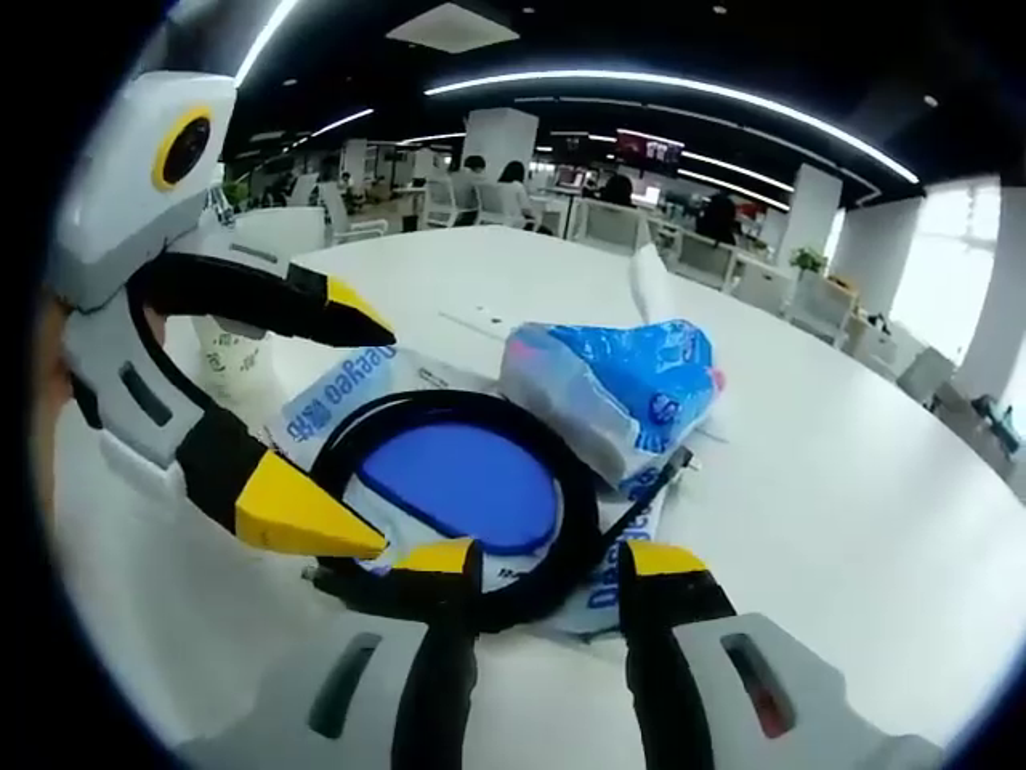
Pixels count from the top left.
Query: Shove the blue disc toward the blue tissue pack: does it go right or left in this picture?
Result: Right.
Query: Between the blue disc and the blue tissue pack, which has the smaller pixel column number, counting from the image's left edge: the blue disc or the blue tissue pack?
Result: The blue disc.
